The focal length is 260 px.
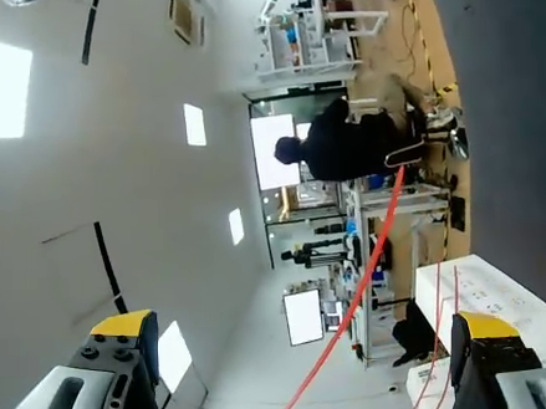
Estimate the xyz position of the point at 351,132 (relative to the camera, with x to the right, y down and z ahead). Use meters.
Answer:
(0.440, -0.414, 1.409)

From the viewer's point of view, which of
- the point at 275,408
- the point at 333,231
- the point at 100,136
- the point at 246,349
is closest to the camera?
the point at 100,136

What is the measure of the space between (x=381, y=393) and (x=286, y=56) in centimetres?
501.8

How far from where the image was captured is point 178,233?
2940 mm

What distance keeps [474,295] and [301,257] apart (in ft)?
12.77

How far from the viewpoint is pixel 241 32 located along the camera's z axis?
3.97 metres

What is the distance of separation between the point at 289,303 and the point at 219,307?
168.5 centimetres

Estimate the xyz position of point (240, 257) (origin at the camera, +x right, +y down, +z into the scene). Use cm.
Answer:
(-61.7, 99.7, 483.9)

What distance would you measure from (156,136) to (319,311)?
2.50 m

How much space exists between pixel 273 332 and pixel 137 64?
13.323ft

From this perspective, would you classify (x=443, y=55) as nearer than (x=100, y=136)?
Yes

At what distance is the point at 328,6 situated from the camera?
10.805 feet

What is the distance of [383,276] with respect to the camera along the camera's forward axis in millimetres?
3896

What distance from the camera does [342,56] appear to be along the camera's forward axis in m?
3.80

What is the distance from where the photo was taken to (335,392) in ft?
7.71

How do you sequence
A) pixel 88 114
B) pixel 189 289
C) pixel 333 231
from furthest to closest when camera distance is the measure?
pixel 333 231 → pixel 189 289 → pixel 88 114

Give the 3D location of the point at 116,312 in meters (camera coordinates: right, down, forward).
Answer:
(-1.282, 0.849, 1.703)

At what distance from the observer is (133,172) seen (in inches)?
87.14

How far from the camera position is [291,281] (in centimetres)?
549.2

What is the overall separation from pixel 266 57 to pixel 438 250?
393.1 centimetres

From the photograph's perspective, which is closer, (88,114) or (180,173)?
(88,114)

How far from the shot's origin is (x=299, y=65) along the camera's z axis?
151.45 inches
